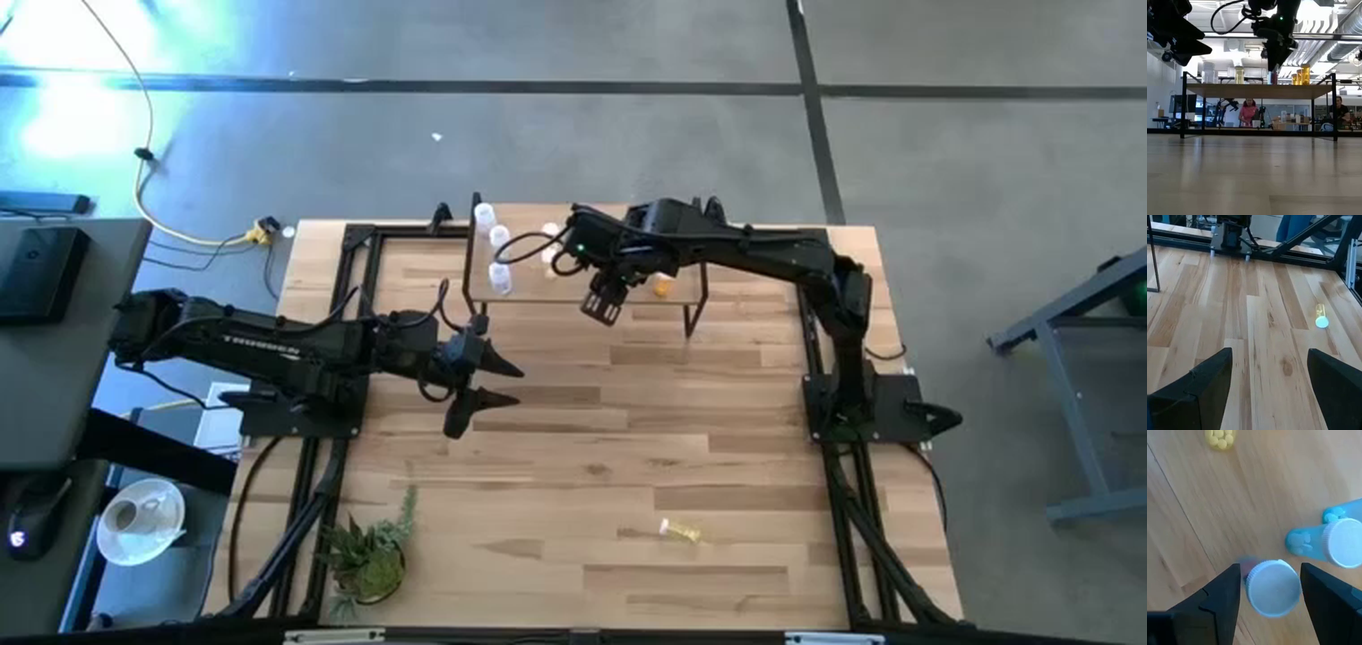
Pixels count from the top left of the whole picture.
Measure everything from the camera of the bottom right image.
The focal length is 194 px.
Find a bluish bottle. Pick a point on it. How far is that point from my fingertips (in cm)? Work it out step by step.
Where the fingertips would meet: at (1274, 570), depth ≈ 10.9 cm
Bluish bottle: at (1271, 587), depth ≈ 9.5 cm
Forward = object depth − fingertip depth = 9.5 − 10.9 = -1.4 cm
Right of the fingertips ≈ -0.3 cm
Down from the fingertips ≈ 0.6 cm
Straight-line distance = √(forward² + right² + down²) = √((-1.4)² + (-0.3)² + 0.6²) = 1.6 cm
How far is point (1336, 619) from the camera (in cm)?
6.9
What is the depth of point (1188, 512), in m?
0.140
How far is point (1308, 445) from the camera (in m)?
0.163
